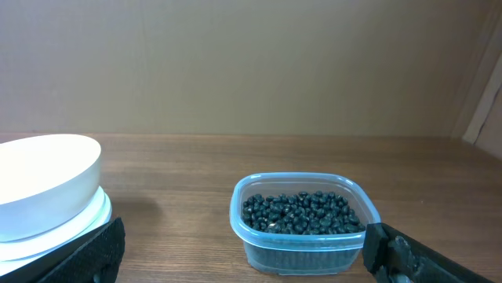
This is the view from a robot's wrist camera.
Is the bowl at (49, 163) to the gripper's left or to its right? left
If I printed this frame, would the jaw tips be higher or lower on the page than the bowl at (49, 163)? lower
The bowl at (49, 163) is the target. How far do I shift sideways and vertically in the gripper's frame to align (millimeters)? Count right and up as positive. (-296, -114)
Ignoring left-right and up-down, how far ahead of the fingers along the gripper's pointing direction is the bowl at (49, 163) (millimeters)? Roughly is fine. 252
